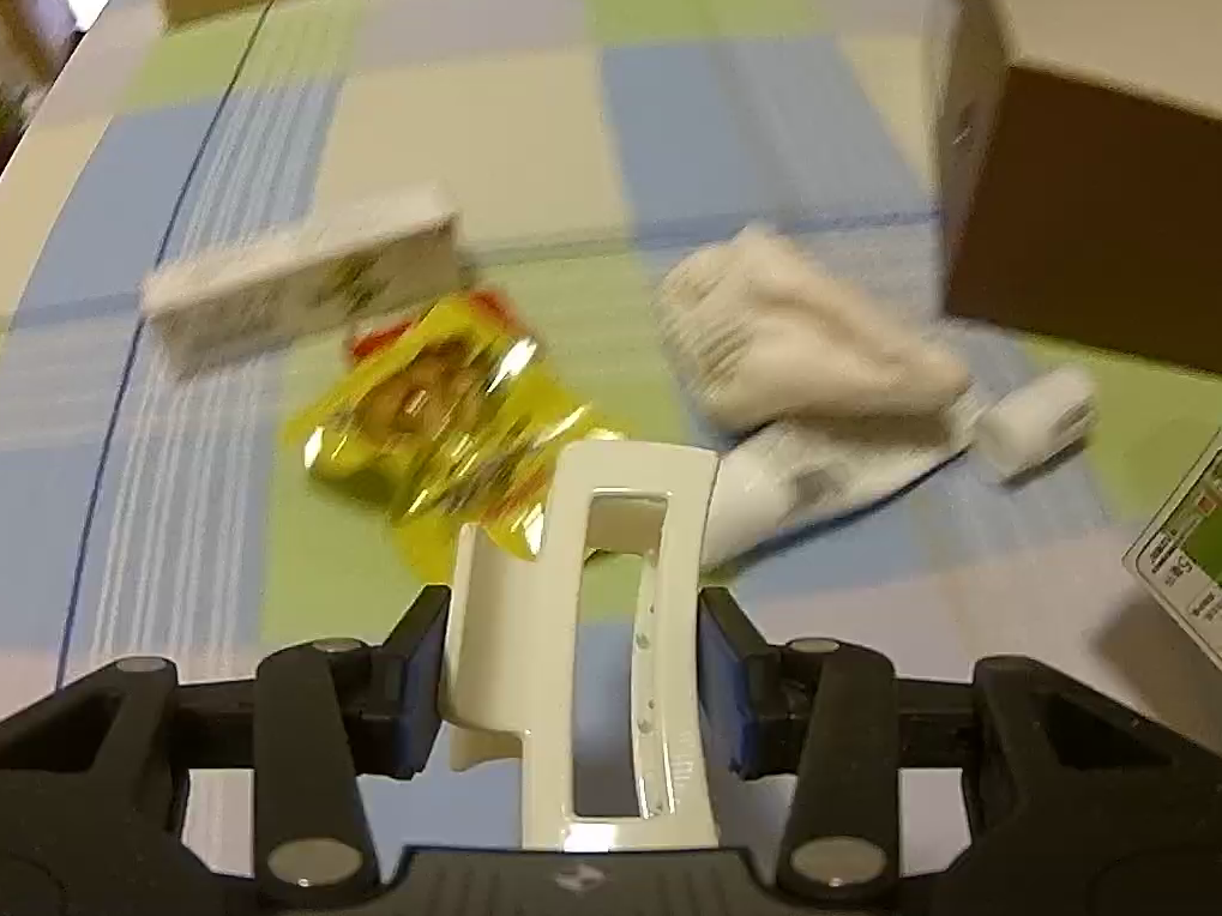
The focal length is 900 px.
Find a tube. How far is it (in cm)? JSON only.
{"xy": [818, 484], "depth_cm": 27.2}
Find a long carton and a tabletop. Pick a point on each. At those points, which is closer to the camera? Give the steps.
Long carton: pixel (305, 287), depth: about 33.3 cm
Tabletop: pixel (722, 107), depth: about 45.3 cm
Depths: 33.3 < 45.3
Answer: long carton
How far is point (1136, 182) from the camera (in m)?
0.271
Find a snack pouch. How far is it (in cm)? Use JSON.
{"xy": [437, 443], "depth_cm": 27.9}
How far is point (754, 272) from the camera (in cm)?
28.2
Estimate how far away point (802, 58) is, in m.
0.488
